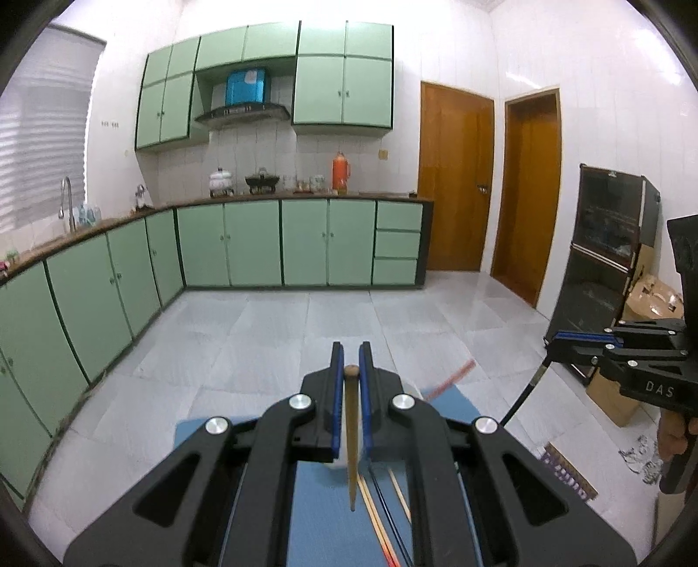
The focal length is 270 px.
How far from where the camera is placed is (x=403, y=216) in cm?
203.9

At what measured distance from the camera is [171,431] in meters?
0.814

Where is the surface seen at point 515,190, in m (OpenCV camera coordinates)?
(1.788, -1.036, 2.386)

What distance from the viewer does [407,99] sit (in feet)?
6.994

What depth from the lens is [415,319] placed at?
1.825 metres

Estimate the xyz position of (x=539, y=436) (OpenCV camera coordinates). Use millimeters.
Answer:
(840, 668, 829)

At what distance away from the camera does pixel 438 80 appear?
2.050 metres

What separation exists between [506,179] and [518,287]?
3.771ft

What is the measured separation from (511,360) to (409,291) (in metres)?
1.107

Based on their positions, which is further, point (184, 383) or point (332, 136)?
point (332, 136)

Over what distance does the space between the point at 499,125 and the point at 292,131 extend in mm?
2185

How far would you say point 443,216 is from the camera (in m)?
2.642

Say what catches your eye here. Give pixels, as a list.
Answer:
- wooden chopstick (351, 439)

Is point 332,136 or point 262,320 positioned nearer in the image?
point 262,320

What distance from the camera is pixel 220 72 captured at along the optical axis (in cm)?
158.3

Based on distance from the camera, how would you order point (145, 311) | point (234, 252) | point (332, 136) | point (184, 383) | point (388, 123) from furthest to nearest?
1. point (332, 136)
2. point (234, 252)
3. point (388, 123)
4. point (145, 311)
5. point (184, 383)

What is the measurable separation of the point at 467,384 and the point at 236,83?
9.192 feet

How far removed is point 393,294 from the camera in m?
2.215
